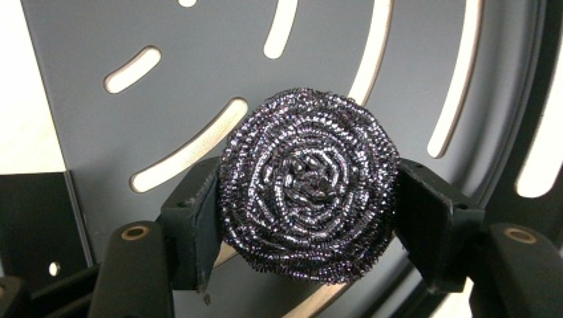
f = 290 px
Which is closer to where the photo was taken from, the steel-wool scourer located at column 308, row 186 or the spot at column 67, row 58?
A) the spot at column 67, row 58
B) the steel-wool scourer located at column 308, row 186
B
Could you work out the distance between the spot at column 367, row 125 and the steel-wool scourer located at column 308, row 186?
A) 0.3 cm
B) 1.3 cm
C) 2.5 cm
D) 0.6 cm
C
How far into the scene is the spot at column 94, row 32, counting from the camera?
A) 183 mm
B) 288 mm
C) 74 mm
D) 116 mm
D
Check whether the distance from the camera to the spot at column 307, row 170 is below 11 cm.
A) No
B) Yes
B
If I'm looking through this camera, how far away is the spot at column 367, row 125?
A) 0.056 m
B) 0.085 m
B
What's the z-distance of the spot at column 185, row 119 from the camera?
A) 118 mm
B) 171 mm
A
